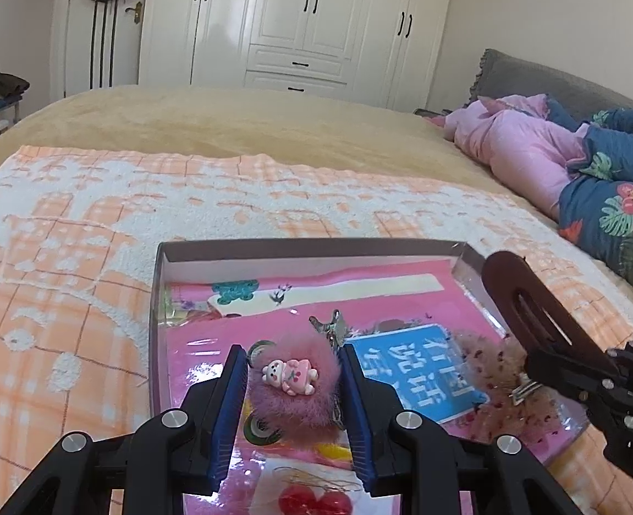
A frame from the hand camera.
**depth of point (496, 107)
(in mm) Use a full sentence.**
The z-distance from the camera to point (496, 107) is 931 millimetres.

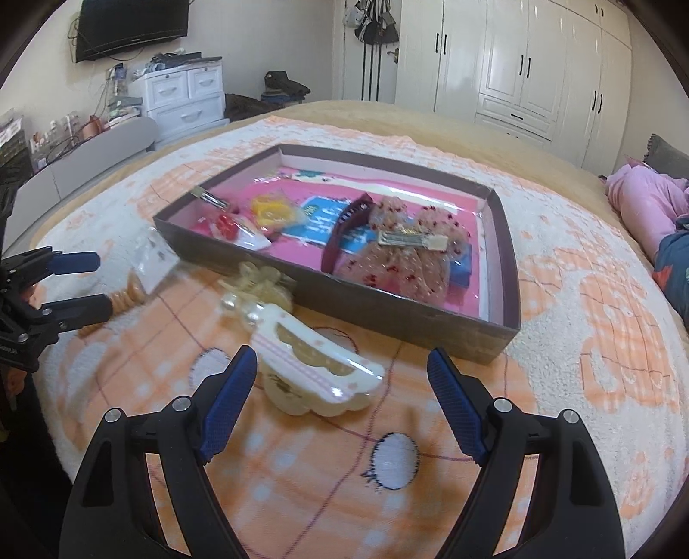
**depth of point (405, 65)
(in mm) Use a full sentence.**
The z-distance from the camera to point (405, 65) is 1829 millimetres.

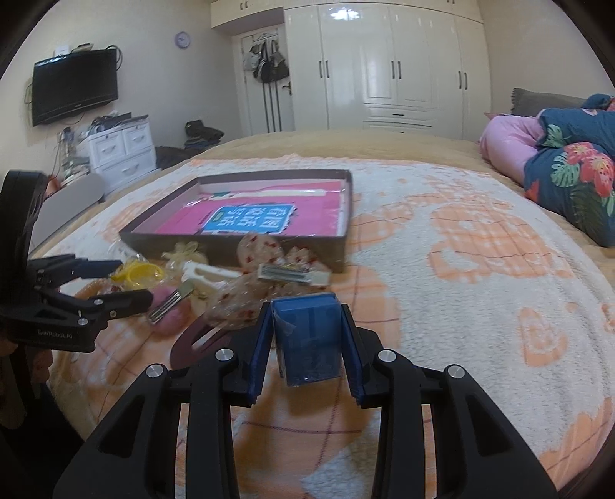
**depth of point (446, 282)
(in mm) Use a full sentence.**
The z-distance from the camera to point (446, 282) is 181 millimetres.

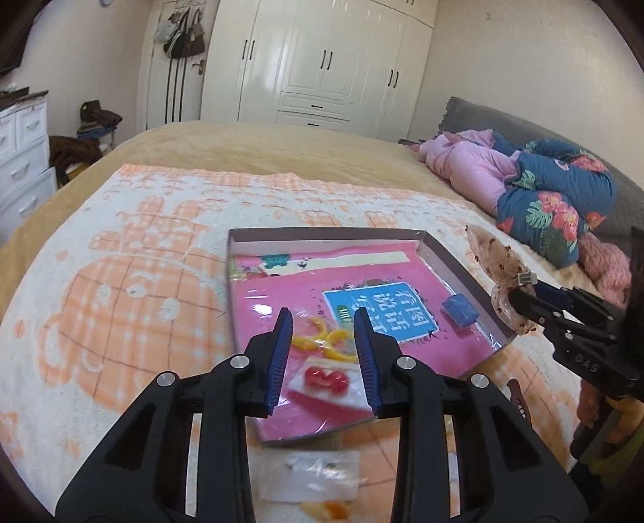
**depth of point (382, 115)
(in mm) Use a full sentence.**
The z-distance from the camera to point (382, 115) is 2460 millimetres.

